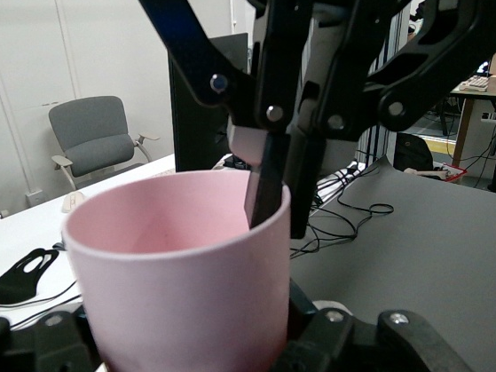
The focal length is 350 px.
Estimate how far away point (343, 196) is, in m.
1.00
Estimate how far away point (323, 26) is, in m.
0.11
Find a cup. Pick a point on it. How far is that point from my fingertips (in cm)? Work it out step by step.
Where the fingertips would meet: at (204, 292), depth ≈ 16.4 cm
Cup: at (185, 287), depth ≈ 7.9 cm
Ahead = object depth − fingertip depth = 7.9 − 16.4 = -8.5 cm
Right of the fingertips ≈ 0.1 cm
Down from the fingertips ≈ -3.4 cm
Distance = √(ahead² + right² + down²) = √((-8.5)² + 0.1² + (-3.4)²) = 9.2 cm
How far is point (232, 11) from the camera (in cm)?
213.2
